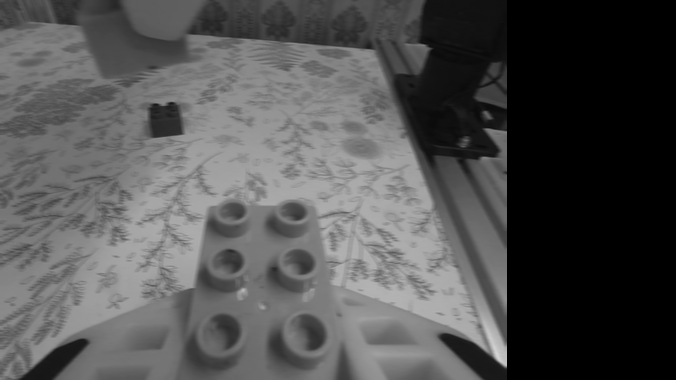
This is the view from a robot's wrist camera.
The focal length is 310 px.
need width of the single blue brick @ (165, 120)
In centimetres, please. Roughly 3.1 cm
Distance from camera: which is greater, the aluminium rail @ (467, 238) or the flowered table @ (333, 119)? The flowered table
